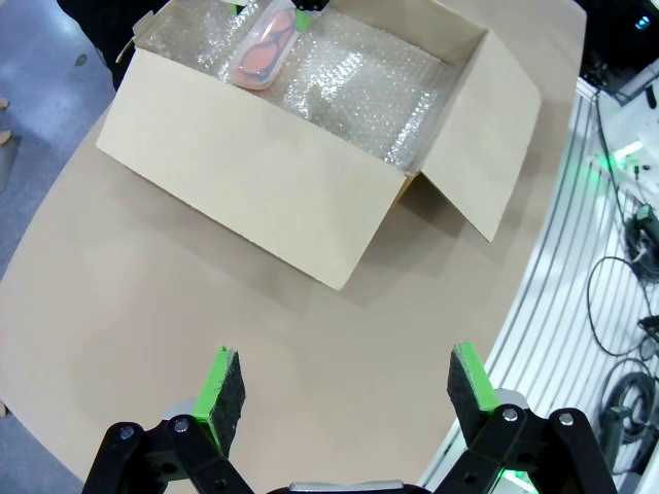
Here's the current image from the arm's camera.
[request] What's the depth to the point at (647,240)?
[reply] 0.59 metres
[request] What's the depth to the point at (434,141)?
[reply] 0.33 metres
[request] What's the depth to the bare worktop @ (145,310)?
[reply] 0.39 metres
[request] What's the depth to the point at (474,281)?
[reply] 0.42 metres
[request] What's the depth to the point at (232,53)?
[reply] 0.44 metres
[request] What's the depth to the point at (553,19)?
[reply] 0.55 metres
